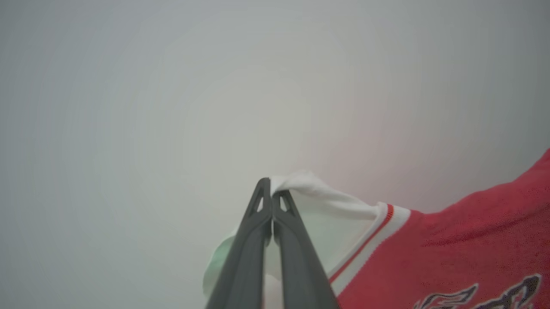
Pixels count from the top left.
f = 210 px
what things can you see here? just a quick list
grey gripper, red and white cloth, pale wall
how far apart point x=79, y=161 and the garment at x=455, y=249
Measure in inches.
16.5
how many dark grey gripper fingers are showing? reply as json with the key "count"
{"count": 2}
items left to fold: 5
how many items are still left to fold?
5 items
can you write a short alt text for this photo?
a grey gripper at the edge of a red and white piece of clothing, against a plain pale background.
